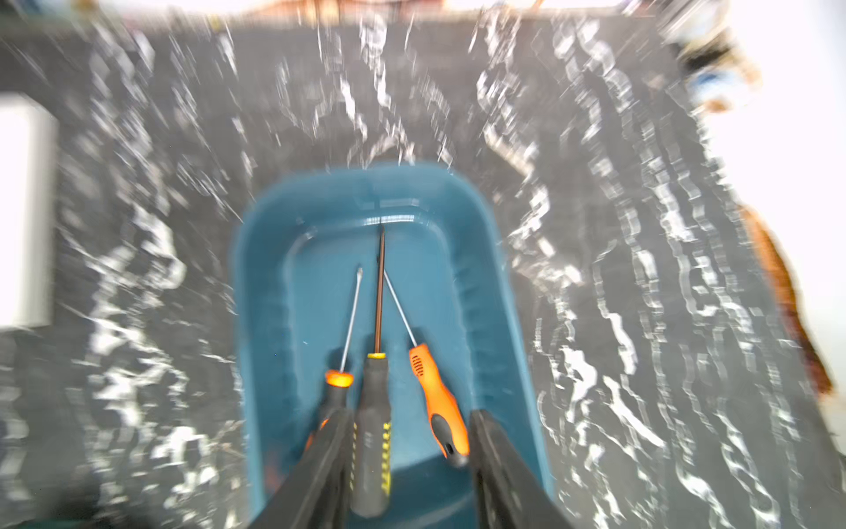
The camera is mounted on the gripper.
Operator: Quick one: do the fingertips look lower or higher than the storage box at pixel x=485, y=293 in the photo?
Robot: In the photo, the fingertips appear lower than the storage box at pixel x=485, y=293.
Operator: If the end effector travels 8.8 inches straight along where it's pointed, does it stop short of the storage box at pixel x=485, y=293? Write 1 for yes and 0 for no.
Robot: 0
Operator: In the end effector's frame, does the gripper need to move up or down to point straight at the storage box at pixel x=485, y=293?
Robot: For pointing at the storage box at pixel x=485, y=293, the required vertical shift in the gripper frame is down.
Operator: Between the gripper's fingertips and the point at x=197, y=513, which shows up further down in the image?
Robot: The point at x=197, y=513 is further down in the image.
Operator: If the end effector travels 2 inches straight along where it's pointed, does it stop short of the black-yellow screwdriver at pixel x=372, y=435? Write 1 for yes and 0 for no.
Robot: 1
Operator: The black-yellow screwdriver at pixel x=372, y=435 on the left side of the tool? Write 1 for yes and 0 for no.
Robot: 1
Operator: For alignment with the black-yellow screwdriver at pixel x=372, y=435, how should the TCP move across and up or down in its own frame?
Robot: The alignment correction needed for the black-yellow screwdriver at pixel x=372, y=435 in the gripper's frame is 1.1 inches left and 3.9 inches down.
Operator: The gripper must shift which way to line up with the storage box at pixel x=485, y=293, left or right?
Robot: Horizontally, the storage box at pixel x=485, y=293 is offset from the gripper to the right.
